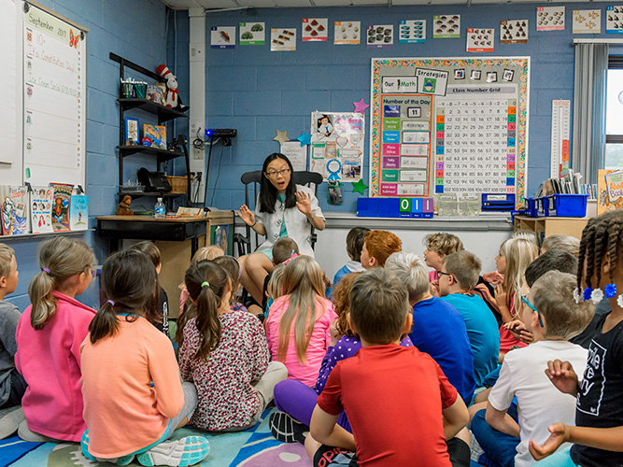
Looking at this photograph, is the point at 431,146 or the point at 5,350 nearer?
the point at 5,350

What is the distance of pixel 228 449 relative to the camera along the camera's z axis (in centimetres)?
195

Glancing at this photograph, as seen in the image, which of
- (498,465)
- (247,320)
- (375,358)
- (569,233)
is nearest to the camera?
(375,358)

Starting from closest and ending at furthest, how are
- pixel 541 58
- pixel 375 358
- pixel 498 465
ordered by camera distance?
1. pixel 375 358
2. pixel 498 465
3. pixel 541 58

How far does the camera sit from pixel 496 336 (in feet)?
6.97

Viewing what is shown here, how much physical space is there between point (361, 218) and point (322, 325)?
242 centimetres

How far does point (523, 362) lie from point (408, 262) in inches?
27.0

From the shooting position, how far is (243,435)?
208 centimetres

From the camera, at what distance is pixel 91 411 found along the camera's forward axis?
1.72 metres

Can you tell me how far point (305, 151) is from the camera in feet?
15.9

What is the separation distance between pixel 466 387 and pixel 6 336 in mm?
1946

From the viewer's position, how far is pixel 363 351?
3.97 ft

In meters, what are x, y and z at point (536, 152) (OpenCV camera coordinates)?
(2.03, -0.73, 4.63)

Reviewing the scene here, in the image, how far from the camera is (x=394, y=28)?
186 inches

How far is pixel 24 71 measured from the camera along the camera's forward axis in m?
3.13

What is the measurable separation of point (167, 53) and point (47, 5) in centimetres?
175

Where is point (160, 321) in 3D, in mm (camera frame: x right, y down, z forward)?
(-629, 367, 2167)

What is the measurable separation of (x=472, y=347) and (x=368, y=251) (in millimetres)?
880

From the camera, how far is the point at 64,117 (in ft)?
11.4

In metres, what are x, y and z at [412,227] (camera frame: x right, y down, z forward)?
(0.90, -0.05, 4.62)

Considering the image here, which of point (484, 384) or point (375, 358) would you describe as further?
point (484, 384)

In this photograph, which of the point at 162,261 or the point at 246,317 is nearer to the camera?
the point at 246,317

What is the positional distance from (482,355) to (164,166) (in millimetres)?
3599
